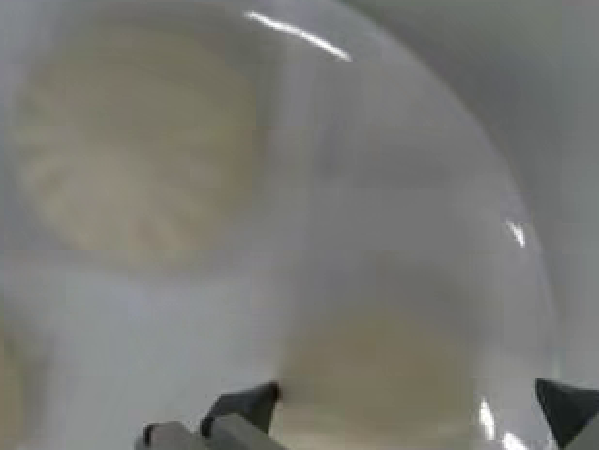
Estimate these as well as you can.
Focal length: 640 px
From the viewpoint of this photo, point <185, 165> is 24.1 cm away.
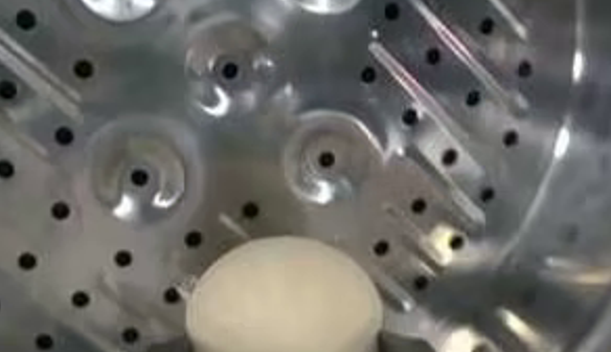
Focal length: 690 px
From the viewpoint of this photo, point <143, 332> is 27.3 cm away.
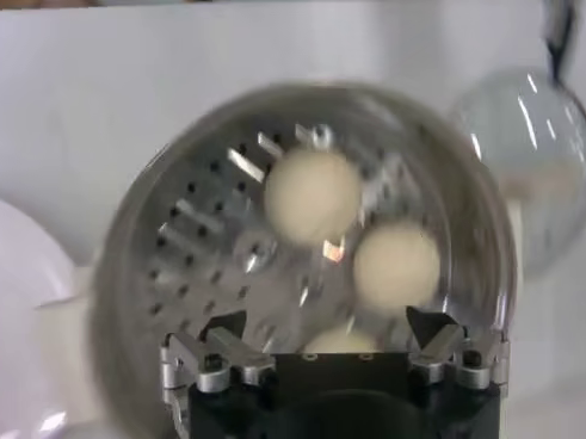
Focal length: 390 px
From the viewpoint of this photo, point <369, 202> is 33.4 cm away.
